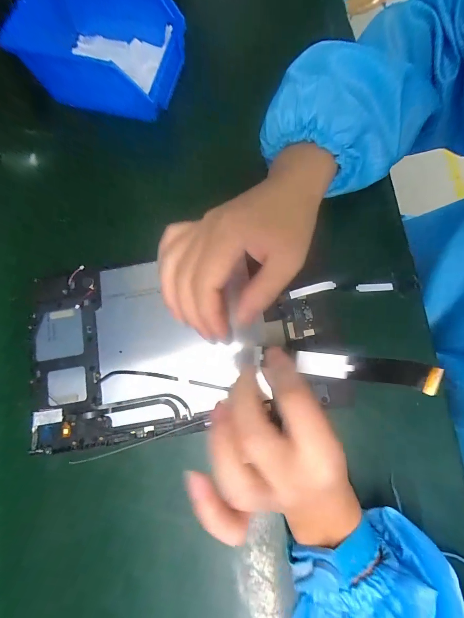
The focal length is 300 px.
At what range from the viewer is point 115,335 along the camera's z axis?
0.262 metres

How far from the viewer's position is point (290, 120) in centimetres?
23.5

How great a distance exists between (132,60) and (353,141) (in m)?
0.270

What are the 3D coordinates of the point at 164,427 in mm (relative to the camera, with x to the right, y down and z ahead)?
(-54, 96, 244)

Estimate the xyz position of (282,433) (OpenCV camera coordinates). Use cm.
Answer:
(2.7, 6.6, 16.1)

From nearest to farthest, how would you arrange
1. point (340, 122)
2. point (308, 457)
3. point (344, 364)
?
point (308, 457), point (344, 364), point (340, 122)

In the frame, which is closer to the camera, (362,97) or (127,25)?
(362,97)

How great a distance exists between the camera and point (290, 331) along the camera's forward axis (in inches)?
9.91

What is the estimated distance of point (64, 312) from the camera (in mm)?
265

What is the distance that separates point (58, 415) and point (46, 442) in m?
0.022

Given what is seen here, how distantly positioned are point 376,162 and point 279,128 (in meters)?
0.082

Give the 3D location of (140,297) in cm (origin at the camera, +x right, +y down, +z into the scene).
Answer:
(-8.0, -1.0, 26.6)

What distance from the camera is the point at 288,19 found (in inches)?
15.23

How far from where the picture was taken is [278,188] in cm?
22.1

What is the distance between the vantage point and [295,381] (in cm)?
17.7

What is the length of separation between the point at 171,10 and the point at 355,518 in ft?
1.539

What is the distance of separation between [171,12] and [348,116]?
22.4 cm

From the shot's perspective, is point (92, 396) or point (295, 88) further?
point (92, 396)

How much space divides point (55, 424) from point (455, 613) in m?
0.295

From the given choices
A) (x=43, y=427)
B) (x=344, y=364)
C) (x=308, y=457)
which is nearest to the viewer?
(x=308, y=457)

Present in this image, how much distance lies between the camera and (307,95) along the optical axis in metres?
0.222

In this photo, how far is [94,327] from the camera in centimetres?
26.2

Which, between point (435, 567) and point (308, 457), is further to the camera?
point (435, 567)
